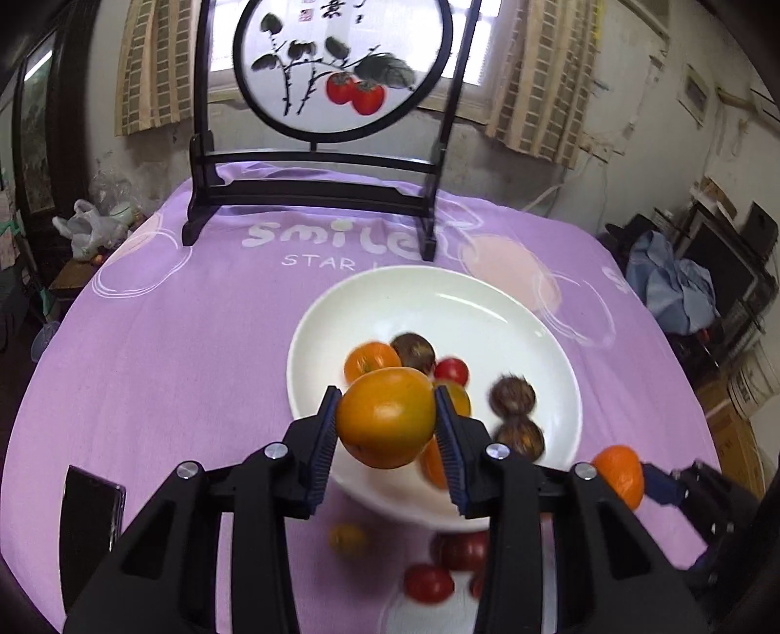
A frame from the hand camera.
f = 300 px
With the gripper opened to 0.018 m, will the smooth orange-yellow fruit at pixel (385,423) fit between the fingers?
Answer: No.
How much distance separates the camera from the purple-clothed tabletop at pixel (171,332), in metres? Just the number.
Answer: 0.240
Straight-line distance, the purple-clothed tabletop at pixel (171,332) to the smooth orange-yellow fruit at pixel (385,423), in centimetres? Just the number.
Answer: 25.5
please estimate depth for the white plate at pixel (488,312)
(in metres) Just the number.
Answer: 0.315
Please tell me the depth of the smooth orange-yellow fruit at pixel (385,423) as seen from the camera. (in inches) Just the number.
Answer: 3.8
